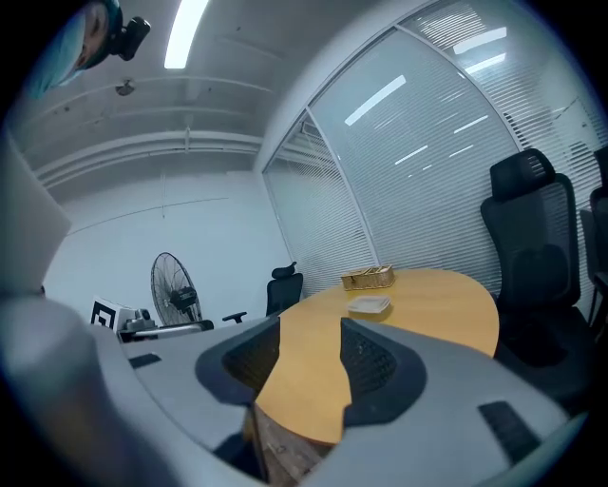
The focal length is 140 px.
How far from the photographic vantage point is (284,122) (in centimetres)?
140.5

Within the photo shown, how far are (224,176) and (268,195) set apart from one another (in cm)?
76.5

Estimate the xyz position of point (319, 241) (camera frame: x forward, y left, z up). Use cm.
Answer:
(145.3, -15.1, 3.4)

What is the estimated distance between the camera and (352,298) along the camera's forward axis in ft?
2.485

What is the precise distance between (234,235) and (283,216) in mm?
694

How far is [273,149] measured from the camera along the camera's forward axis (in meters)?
1.626

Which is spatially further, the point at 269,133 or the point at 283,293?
the point at 269,133

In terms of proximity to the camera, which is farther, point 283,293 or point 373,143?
point 283,293

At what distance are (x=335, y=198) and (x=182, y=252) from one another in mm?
1796

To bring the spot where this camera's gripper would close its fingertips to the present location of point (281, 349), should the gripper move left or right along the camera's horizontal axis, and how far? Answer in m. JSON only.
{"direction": "left", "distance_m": 0.081}

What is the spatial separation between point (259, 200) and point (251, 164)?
0.758 m

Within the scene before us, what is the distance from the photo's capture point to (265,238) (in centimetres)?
192.8

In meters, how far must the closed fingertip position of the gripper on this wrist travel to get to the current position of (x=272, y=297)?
1.606

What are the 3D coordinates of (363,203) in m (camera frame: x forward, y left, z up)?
(1.021, -0.443, 0.314)

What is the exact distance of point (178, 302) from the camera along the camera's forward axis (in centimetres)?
91.2

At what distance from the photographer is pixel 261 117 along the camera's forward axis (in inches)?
66.52

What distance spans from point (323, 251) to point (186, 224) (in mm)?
1702

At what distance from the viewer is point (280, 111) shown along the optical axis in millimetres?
1405

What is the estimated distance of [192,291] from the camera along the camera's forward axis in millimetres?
1041

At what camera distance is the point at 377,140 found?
0.803 metres

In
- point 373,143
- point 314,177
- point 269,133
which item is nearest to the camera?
point 373,143

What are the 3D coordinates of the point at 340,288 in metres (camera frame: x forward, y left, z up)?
(1.010, -0.261, -0.323)

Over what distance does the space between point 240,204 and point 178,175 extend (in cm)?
104.7

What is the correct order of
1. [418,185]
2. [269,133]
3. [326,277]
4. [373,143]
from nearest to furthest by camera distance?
1. [418,185]
2. [373,143]
3. [326,277]
4. [269,133]

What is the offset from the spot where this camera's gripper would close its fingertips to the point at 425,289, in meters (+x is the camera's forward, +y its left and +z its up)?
(0.407, -0.542, -0.148)

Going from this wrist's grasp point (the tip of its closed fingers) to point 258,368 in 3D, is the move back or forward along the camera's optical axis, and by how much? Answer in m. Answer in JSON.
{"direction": "back", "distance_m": 0.032}
